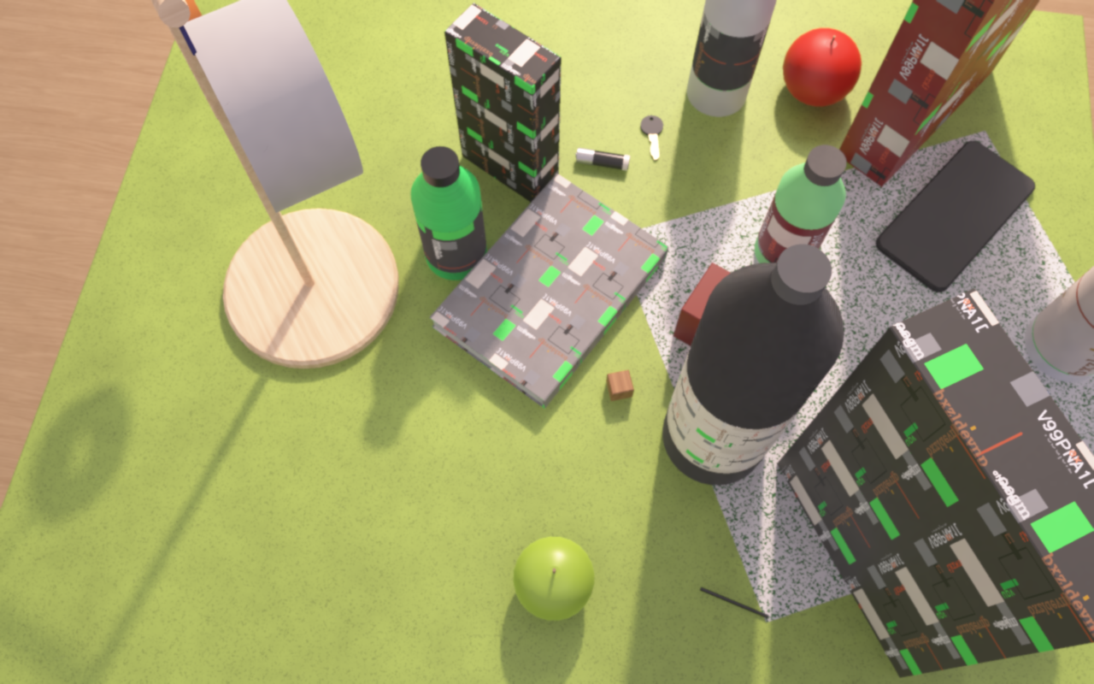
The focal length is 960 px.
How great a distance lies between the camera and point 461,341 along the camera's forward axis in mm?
836

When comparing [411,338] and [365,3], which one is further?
[365,3]

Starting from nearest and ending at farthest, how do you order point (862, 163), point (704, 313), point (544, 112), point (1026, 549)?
point (1026, 549)
point (704, 313)
point (544, 112)
point (862, 163)

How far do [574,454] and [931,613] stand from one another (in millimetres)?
301

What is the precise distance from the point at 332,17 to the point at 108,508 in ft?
1.738

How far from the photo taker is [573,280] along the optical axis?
849 mm

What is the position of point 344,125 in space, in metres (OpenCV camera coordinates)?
(-0.095, -0.101, 0.449)

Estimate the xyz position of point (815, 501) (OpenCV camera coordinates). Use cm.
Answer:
(21.2, 12.6, 75.6)

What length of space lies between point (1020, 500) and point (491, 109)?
1.670 feet

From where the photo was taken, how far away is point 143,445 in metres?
0.813

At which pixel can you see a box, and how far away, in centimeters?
(505, 101), 78.4 centimeters

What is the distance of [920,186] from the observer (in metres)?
0.911

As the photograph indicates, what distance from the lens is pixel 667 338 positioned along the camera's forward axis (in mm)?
851

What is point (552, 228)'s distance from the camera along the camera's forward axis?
2.851 feet

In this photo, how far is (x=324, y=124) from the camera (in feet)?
1.460

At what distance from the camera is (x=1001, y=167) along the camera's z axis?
91.0 centimetres

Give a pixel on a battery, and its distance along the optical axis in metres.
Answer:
(602,158), 0.907 metres

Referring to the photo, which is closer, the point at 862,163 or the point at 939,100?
the point at 939,100

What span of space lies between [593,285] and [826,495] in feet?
0.871
